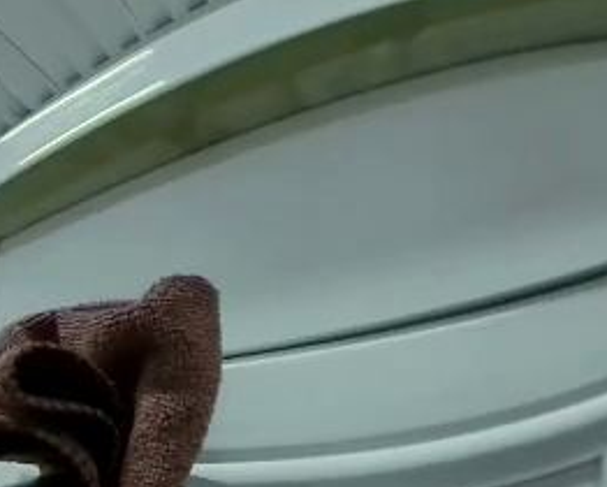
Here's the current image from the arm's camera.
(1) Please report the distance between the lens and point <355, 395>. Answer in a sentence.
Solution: The depth is 10.3 centimetres.
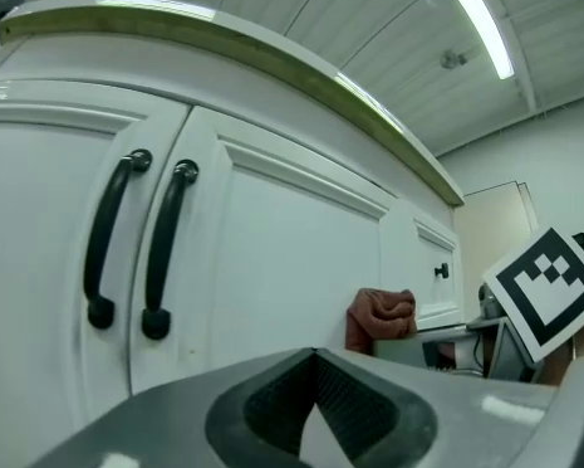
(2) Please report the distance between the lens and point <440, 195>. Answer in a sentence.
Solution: The depth is 40.2 centimetres.
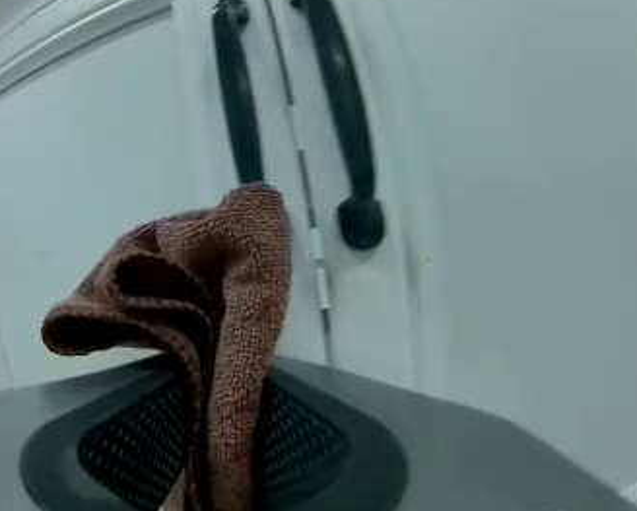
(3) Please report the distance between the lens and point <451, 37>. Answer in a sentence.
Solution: The depth is 11.2 centimetres.
